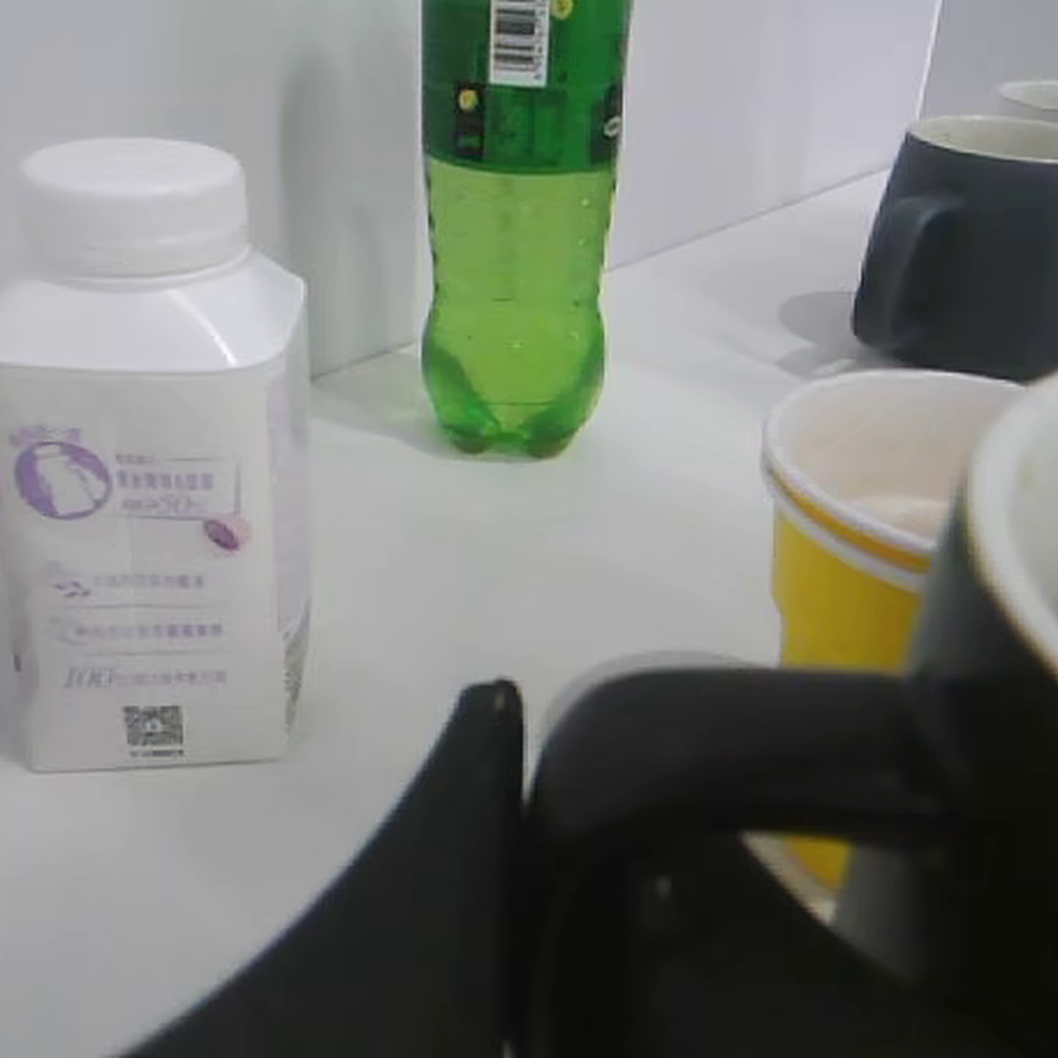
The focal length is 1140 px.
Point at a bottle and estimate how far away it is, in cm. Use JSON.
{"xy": [526, 26], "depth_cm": 30.4}
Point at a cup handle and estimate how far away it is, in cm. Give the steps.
Location: (885, 322)
Endpoints: (879, 348), (922, 194)
Size in the image = sqrt((922 - 879)^2 + (348 - 194)^2) = 160 px
True size ≈ 5.6 cm
Distance = focal length * true size / size in the image = 1140 * 5.6 / 160 = 39.9 cm
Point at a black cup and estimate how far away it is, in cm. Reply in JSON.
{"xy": [998, 241], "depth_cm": 41.3}
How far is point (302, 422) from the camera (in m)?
0.233
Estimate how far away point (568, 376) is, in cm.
35.9
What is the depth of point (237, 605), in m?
0.222
